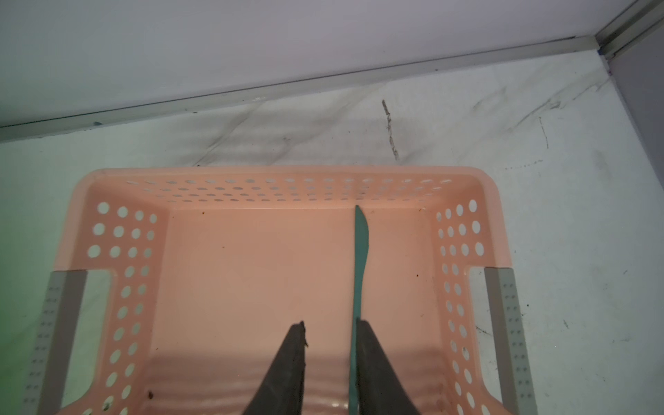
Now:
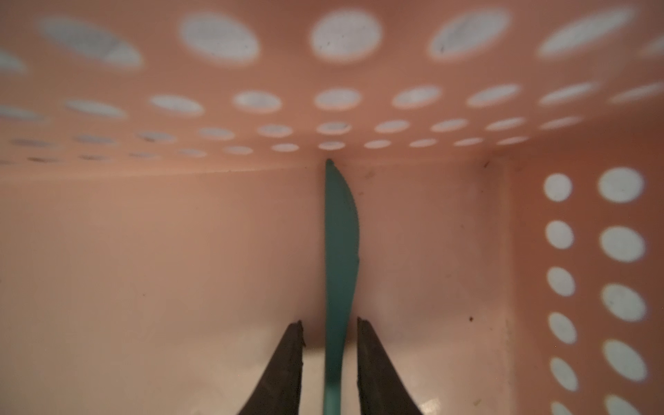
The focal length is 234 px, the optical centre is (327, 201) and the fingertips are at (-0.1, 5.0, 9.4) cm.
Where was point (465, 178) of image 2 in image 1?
[411, 216]
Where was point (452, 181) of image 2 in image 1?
[406, 217]
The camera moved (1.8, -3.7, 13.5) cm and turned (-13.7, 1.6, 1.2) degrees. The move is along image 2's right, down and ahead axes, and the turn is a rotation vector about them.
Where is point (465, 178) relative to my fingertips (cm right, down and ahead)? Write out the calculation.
Match in image 1: (411, 216)
Lens distortion: small
Corrected for the turn = (411, 216) rotated by (13.7, -1.6, -1.2) degrees = (405, 158)
Shift in x = 405 - 465 = -60 px
Pixels from centre = 405 - 327 = 78 px
Depth = (focal length * move right - pixels from centre * move ahead) / shift = (234 * 1.8 - 78 * 13.5) / (-60) = (421.2 - 1053) / (-60) = -631.8 / (-60) = 10.5 cm
Right of the camera = (x - centre x) * depth / focal length = (465 - 327) * 10.5 / 234 = 6.2 cm
Down from the camera = (y - centre y) * depth / focal length = (178 - 201) * 10.5 / 234 = -1.0 cm
Offset = (right, down, depth) - fingertips = (6.2, -1.0, 10.5) - (-0.1, 5.0, 9.4) = (6.3, -6.0, 1.1) cm
Between the fingers? no
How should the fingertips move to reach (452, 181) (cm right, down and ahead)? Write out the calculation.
Match in image 1: (406, 217)
Lens distortion: small
Corrected for the turn = (406, 217) rotated by (13.7, -1.6, -1.2) degrees = (399, 159)
Shift in x = 399 - 452 = -53 px
Pixels from centre = 399 - 327 = 72 px
Depth = (focal length * move right - pixels from centre * move ahead) / shift = (234 * 1.8 - 72 * 13.5) / (-53) = (421.2 - 972) / (-53) = -550.8 / (-53) = 10.4 cm
Right of the camera = (x - centre x) * depth / focal length = (452 - 327) * 10.4 / 234 = 5.6 cm
Down from the camera = (y - centre y) * depth / focal length = (181 - 201) * 10.4 / 234 = -0.9 cm
Offset = (right, down, depth) - fingertips = (5.6, -0.9, 10.4) - (-0.1, 5.0, 9.4) = (5.7, -5.9, 1.0) cm
Between the fingers? no
